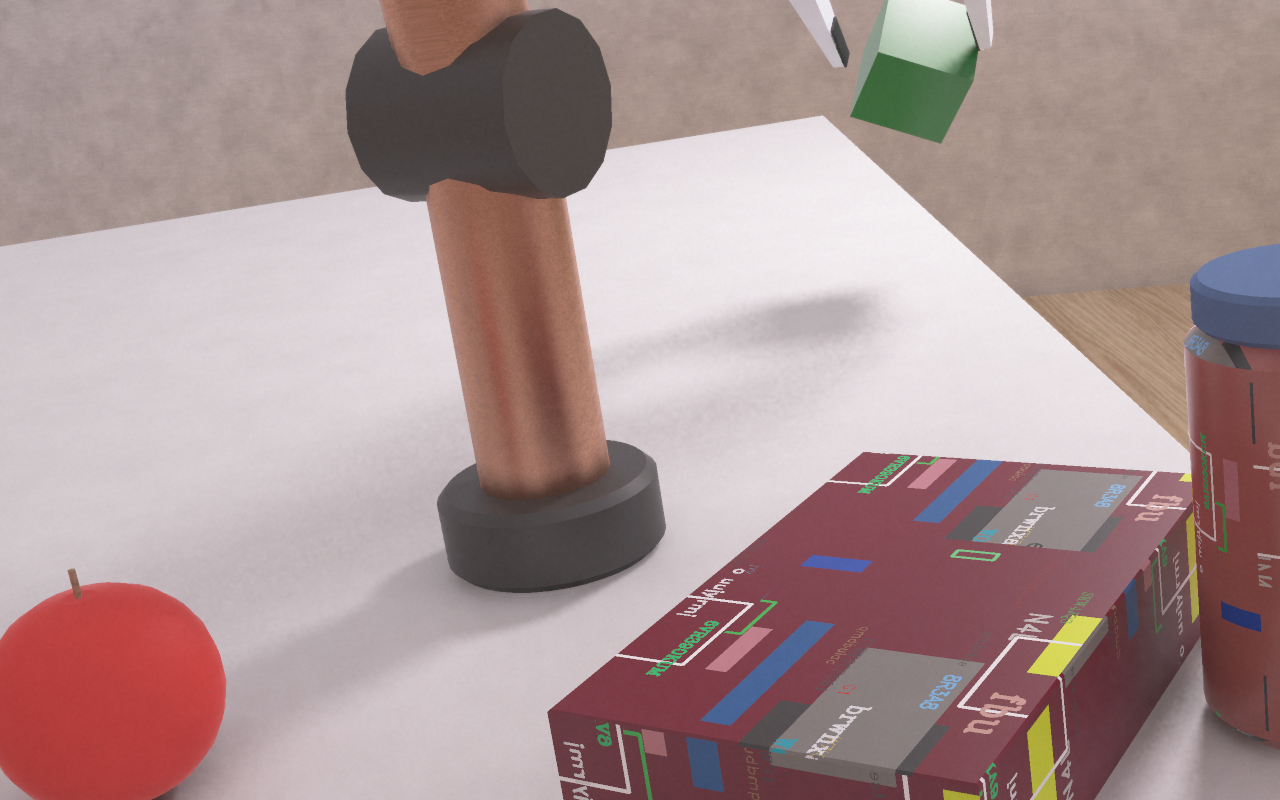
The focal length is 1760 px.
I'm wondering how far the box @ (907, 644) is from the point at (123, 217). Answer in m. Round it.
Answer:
3.44
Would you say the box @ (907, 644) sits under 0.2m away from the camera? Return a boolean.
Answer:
false
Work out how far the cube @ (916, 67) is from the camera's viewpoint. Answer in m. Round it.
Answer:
1.02
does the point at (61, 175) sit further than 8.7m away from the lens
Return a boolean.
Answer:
false
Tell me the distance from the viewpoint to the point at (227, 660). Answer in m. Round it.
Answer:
0.71
